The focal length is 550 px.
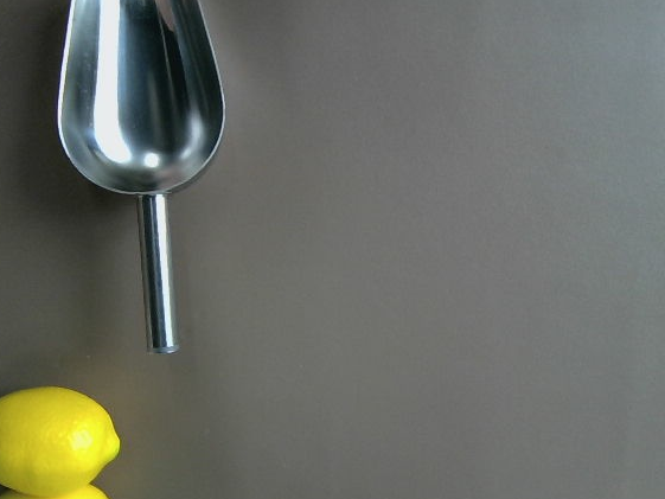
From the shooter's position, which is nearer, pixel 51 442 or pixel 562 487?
pixel 51 442

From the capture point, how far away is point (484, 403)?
1.311ft

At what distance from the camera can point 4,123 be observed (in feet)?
1.166

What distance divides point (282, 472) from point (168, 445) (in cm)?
8.4

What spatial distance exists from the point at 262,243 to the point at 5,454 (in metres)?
0.203

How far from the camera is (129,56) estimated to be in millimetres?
343

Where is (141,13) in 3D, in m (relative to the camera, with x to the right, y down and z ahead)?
(-0.119, -0.147, 0.343)

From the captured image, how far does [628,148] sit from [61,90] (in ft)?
1.215

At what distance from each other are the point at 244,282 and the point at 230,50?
15.4 centimetres

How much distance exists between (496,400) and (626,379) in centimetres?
9.8

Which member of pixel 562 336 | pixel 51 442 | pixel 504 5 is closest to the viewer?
pixel 51 442

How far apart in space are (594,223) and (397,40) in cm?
18.6

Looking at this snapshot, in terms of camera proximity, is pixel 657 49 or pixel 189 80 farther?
pixel 657 49

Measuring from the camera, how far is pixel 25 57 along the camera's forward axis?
35.1 cm

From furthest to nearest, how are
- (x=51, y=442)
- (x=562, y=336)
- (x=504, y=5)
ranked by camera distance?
(x=562, y=336), (x=504, y=5), (x=51, y=442)

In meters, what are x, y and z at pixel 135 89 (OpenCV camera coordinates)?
(-0.124, -0.101, 0.345)

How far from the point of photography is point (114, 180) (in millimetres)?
323

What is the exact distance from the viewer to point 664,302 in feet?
1.306

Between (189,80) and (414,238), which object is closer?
(189,80)

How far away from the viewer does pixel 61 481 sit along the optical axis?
0.332 meters

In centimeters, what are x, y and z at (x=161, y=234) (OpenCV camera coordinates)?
(-10.1, -0.9, 32.5)

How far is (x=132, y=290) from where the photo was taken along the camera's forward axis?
37.4cm

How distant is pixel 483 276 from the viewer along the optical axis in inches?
15.25
